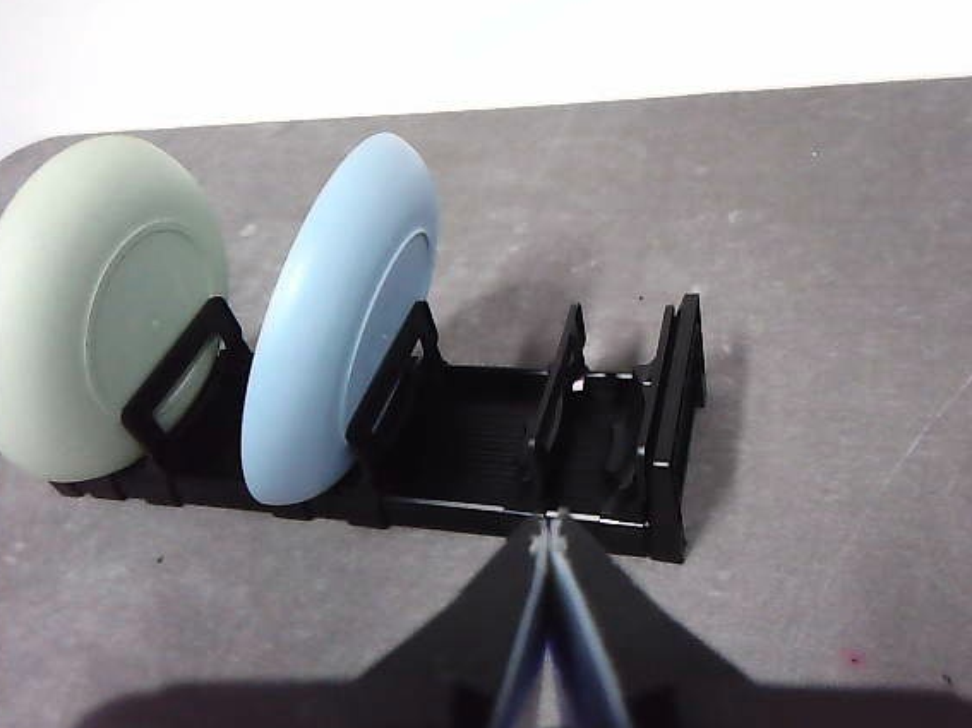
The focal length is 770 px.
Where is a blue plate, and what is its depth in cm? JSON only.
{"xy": [359, 266], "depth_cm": 33.2}
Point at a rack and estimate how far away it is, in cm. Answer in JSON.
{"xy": [465, 447], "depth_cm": 46.1}
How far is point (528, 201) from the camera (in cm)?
65.8
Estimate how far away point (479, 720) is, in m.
0.068
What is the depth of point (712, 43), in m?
0.704
